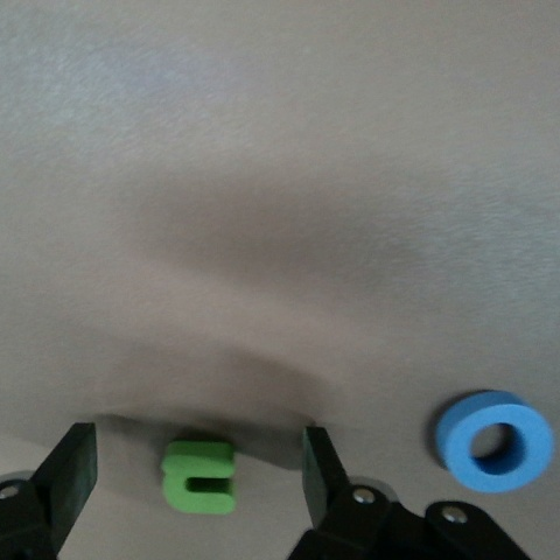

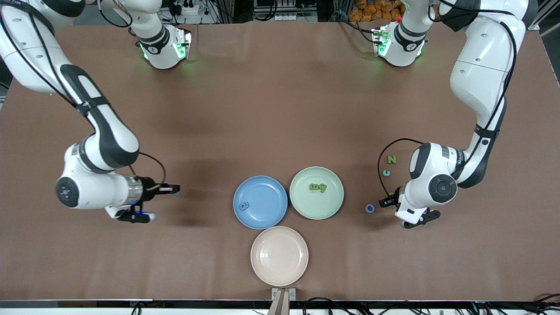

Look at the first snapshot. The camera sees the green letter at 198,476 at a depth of 0.151 metres.
